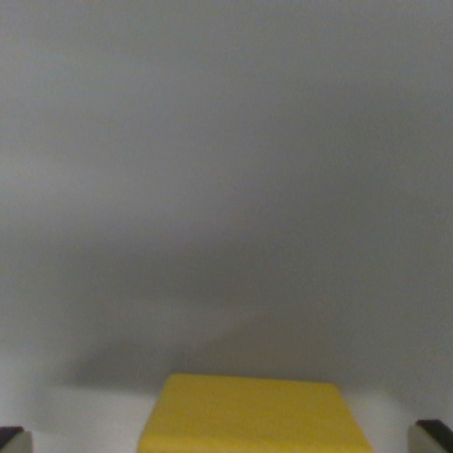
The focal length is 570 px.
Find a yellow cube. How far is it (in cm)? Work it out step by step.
Pixel: (254, 414)
Opposite edges: (151, 413), (351, 413)
Size in the image = 351 − 151 = 200 px
Actual size ≈ 4.3 cm
Depth = focal length × actual size / size in the image = 570 × 4.3 / 200 = 12.3 cm
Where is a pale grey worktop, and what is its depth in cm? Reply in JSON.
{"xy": [219, 189], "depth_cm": 14.5}
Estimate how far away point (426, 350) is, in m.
0.146
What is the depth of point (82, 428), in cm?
14.7
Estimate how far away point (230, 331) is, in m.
0.146
